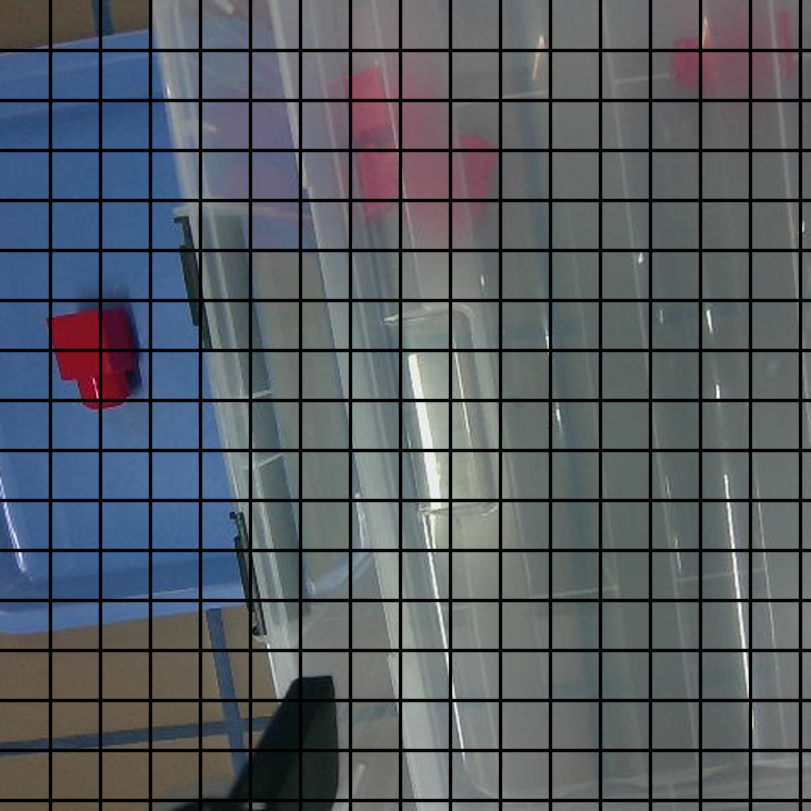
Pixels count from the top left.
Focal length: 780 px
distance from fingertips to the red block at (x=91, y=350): 38.8 cm
